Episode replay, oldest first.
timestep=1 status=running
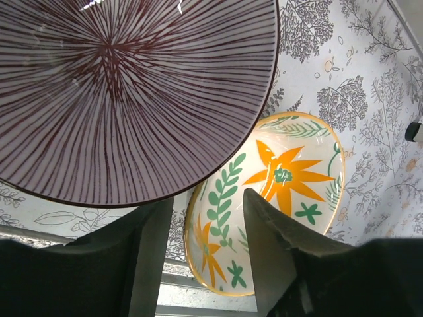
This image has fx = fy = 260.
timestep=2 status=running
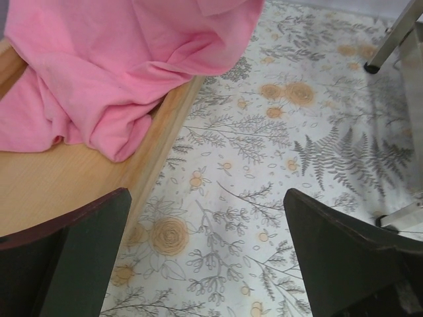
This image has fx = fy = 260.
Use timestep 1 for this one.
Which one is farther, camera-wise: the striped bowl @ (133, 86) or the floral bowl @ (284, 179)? The floral bowl.
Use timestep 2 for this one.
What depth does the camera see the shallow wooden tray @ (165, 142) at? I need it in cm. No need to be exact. Approx. 28 centimetres.
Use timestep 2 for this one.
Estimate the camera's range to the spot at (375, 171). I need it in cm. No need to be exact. Approx. 31 centimetres.
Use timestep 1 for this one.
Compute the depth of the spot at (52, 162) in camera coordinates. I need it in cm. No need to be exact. Approx. 9 centimetres.
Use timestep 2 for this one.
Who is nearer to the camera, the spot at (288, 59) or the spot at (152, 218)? The spot at (152, 218).
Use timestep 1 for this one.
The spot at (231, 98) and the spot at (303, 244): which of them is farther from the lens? The spot at (231, 98).
